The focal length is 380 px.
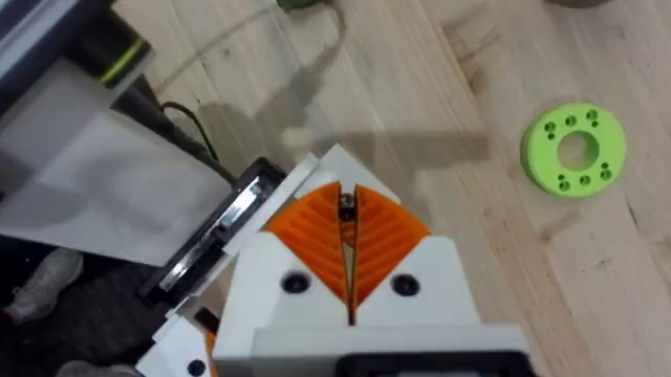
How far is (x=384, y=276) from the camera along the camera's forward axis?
0.122 m

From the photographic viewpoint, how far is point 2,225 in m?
0.131

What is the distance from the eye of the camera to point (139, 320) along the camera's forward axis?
141.1 centimetres

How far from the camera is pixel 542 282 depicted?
387 mm

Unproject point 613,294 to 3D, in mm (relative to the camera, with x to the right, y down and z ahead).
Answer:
(275, 112, 384)

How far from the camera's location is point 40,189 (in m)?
0.133

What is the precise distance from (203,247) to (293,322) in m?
0.122

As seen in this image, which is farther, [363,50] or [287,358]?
[363,50]

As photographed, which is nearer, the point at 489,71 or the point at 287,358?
the point at 287,358

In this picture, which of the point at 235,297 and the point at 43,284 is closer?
the point at 235,297

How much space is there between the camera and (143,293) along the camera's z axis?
20.4cm

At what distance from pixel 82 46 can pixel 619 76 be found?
0.428 meters

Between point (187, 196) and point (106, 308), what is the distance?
1531 mm

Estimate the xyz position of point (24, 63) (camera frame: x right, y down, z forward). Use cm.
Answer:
(-8.1, -3.1, 9.9)

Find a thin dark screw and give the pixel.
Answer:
(344, 205)

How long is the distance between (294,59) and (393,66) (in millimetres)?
99

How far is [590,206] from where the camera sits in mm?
377

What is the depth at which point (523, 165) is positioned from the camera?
1.225 feet
